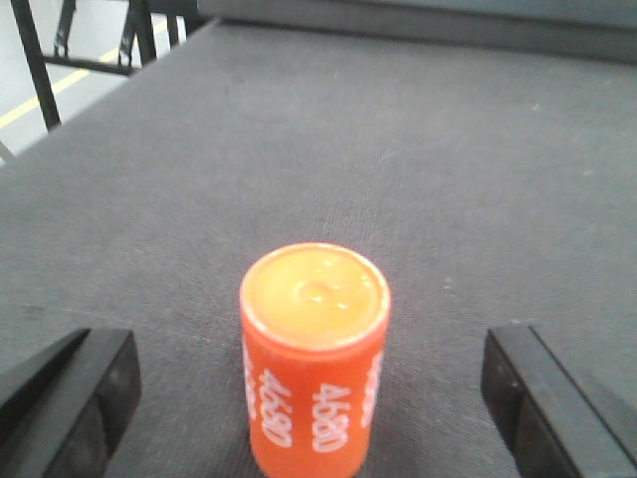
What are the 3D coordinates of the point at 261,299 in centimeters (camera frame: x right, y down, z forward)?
(-1.3, 2.3, 14.0)

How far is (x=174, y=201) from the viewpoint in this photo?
1.031ft

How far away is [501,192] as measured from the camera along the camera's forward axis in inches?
13.60

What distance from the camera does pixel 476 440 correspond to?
19.8cm

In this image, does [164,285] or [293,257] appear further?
[164,285]

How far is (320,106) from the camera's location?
1.443ft

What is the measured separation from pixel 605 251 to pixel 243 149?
9.83 inches

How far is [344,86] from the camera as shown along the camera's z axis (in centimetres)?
47.8

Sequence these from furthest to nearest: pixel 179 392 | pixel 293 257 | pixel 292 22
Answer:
pixel 292 22 → pixel 179 392 → pixel 293 257

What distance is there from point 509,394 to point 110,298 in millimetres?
202

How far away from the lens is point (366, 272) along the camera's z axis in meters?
0.151

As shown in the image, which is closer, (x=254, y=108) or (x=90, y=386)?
(x=90, y=386)

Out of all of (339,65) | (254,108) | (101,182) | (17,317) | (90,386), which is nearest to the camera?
(90,386)

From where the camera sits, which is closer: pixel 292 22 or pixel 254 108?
pixel 254 108

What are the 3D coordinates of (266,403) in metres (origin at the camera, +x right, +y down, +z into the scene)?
(-0.012, 0.056, 0.148)

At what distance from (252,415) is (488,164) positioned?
0.283 m

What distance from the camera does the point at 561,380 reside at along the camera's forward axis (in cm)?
8.9

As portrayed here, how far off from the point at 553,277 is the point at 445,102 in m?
0.231

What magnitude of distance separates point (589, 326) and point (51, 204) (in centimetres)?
31.2

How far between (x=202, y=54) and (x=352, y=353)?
0.464 m

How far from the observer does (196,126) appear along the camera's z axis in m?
0.395

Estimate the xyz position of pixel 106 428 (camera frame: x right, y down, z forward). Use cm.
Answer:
(-3.9, 4.1, 9.6)

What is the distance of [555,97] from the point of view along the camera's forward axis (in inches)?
19.20
